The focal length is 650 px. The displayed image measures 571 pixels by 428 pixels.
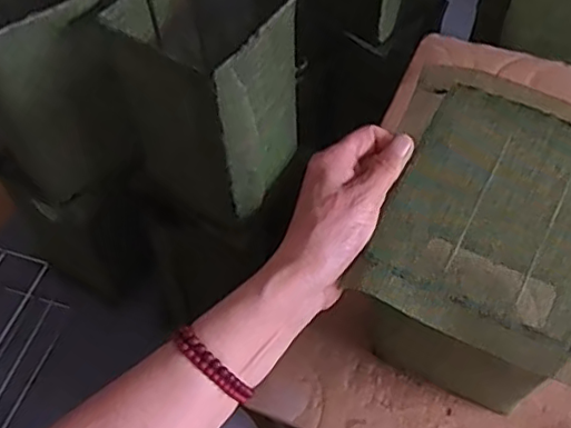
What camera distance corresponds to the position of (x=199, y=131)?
78.7 centimetres

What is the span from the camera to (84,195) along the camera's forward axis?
0.835 metres

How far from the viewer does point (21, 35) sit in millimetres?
654

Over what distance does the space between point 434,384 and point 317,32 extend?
0.590 meters

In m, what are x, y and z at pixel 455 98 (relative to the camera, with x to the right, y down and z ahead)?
(0.113, -0.075, 0.430)

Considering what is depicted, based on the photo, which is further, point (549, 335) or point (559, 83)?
point (559, 83)

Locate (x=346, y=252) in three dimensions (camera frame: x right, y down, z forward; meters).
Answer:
(0.038, 0.024, 0.386)

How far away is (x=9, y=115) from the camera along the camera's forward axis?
731 millimetres

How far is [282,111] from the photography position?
0.747 metres

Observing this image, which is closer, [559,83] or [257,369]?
[257,369]

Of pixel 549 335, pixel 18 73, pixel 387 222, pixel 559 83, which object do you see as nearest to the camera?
pixel 549 335

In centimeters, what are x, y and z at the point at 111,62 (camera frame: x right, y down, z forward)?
(-18.0, -15.6, 70.6)

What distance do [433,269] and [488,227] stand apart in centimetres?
4.4

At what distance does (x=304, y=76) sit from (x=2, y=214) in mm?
563

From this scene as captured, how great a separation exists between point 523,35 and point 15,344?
84.3cm

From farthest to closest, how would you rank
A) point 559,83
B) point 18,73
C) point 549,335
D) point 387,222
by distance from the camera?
point 559,83, point 18,73, point 387,222, point 549,335

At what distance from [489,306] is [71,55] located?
0.518 meters

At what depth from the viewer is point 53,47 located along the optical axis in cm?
68.2

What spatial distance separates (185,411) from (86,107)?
49.1 cm

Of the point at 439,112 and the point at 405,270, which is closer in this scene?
the point at 405,270

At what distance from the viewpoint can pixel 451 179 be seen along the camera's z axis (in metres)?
0.408

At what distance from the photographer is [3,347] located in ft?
3.098

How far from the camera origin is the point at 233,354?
37.0cm
